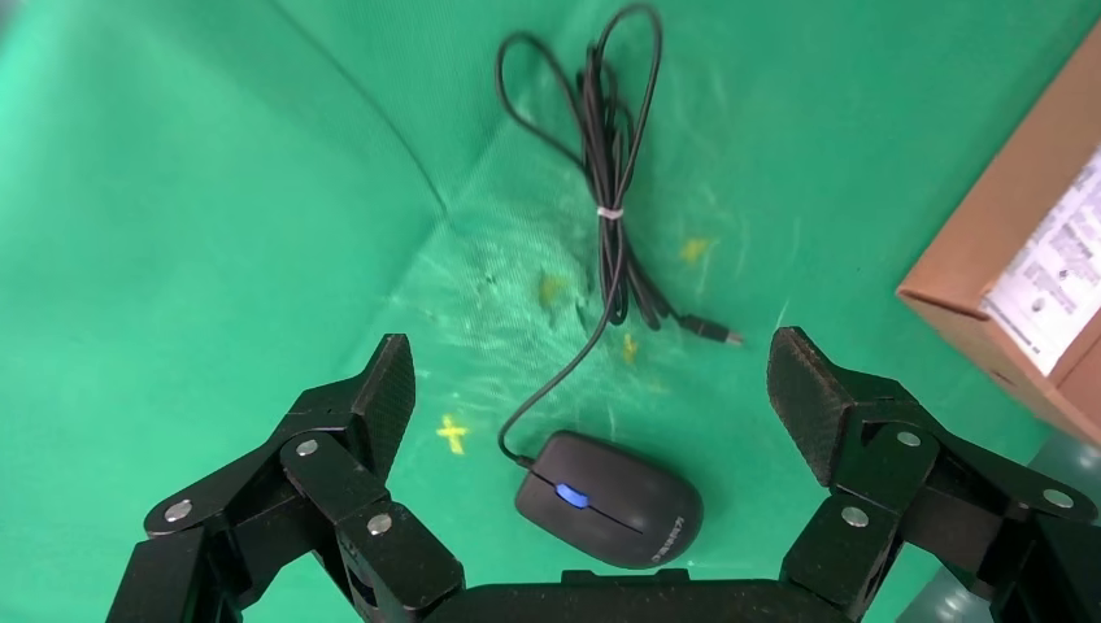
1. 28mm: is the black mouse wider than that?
Yes.
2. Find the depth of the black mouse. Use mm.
About 279mm from the camera.
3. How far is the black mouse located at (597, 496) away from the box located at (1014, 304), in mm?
Looks like 283mm.
